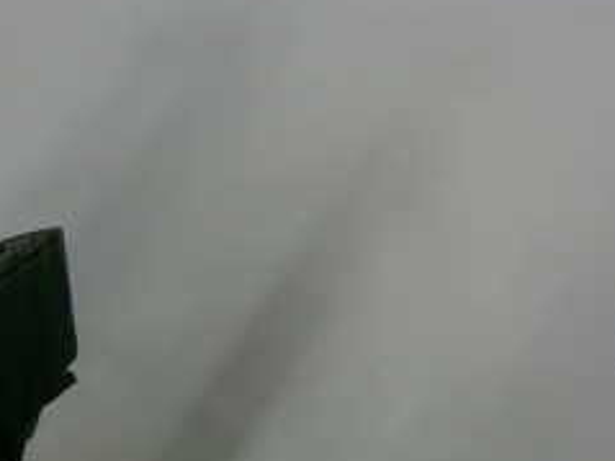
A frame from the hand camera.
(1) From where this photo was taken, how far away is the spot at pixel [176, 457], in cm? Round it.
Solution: 20
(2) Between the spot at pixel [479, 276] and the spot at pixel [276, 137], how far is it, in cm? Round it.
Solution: 10
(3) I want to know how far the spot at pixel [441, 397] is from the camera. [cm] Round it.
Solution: 21
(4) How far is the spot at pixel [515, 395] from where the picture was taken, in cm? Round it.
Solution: 21
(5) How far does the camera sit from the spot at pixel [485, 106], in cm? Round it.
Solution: 23
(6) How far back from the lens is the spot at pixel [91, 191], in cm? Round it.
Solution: 21
